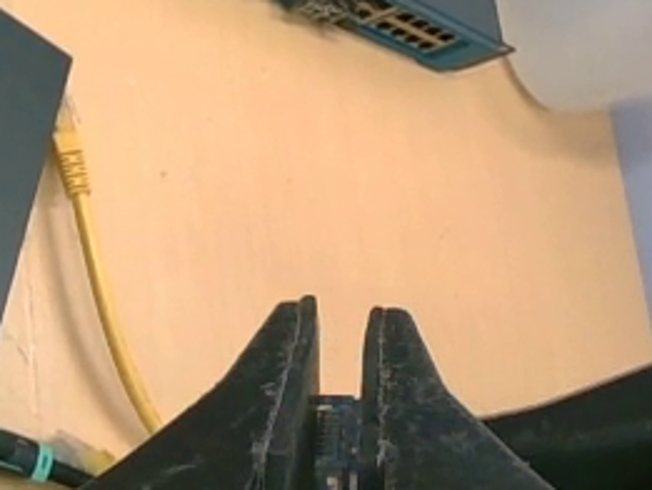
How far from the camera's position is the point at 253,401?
10.4 centimetres

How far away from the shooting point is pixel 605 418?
0.150 m

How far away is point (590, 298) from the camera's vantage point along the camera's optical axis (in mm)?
701

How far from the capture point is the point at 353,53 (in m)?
0.518

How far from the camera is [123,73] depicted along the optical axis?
15.13 inches

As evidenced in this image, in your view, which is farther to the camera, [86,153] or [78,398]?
[86,153]

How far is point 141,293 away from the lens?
0.368 m

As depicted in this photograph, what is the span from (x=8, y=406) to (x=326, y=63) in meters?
0.252

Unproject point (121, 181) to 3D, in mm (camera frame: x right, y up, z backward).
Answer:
(-76, 24, -372)

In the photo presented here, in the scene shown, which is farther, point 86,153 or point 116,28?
point 116,28

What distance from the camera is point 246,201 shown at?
0.425 m

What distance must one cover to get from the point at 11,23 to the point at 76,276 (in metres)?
0.088

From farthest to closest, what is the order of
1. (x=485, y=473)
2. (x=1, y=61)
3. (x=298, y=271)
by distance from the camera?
(x=298, y=271), (x=1, y=61), (x=485, y=473)

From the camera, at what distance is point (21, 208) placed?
11.96 inches

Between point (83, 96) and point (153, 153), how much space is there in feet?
0.119

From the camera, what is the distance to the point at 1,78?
30.8 cm

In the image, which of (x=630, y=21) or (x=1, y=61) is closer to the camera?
(x=1, y=61)

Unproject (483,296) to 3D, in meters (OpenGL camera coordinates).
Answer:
(0.093, -0.030, -0.576)

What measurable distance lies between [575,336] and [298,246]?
0.963 feet

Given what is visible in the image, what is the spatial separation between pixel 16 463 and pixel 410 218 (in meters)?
0.284

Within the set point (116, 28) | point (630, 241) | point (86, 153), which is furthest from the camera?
point (630, 241)

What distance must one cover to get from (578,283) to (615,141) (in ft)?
0.727

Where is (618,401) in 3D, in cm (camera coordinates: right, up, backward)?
(4.6, -2.4, -15.1)
